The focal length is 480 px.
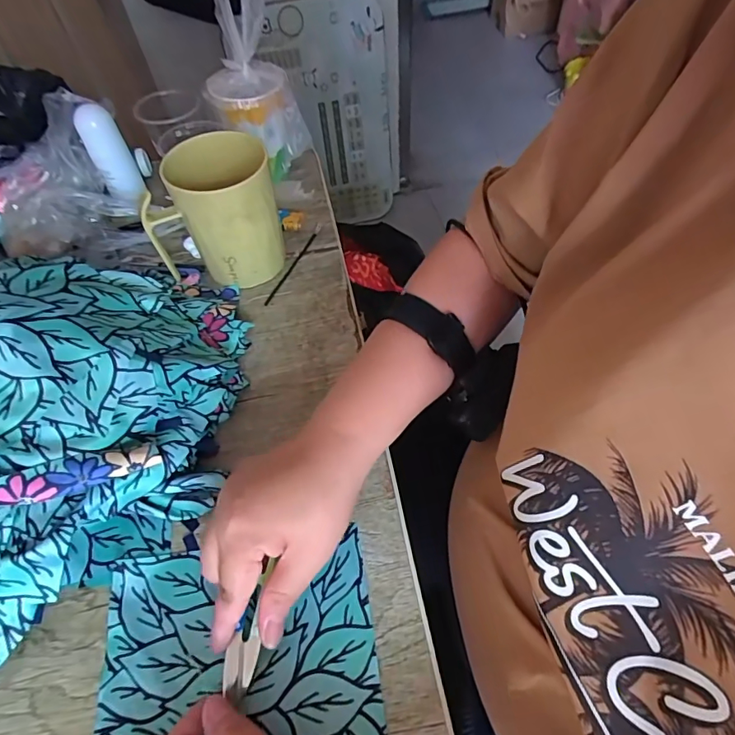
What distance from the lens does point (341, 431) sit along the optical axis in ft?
0.918

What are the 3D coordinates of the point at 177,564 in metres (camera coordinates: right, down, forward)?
(-0.121, 0.125, 0.305)

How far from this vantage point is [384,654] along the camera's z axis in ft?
0.898

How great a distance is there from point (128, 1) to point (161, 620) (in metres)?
1.097

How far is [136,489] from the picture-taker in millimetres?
305

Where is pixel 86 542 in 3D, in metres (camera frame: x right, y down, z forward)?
(-0.183, 0.114, 0.311)

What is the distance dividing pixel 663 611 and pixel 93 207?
1.660ft

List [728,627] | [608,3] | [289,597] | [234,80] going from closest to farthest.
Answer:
[728,627] → [289,597] → [234,80] → [608,3]

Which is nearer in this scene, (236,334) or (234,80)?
(236,334)

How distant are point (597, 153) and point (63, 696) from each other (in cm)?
39.4

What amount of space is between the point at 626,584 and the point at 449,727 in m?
0.140

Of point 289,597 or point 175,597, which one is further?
point 175,597

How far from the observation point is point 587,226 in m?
0.219

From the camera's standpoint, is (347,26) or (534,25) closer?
(347,26)

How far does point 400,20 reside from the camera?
1286 millimetres

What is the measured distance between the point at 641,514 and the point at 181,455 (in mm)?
266

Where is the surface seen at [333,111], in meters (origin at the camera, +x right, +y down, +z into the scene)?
(-0.094, -0.703, 1.317)

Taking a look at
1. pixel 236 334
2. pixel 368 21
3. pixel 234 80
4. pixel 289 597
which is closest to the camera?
pixel 289 597

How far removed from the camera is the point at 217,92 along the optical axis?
45.5cm

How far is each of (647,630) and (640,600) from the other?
1.0 cm

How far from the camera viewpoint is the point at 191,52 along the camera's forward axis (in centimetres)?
101.4

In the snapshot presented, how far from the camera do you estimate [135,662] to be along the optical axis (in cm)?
27.5

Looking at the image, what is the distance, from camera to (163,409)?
1.063 feet
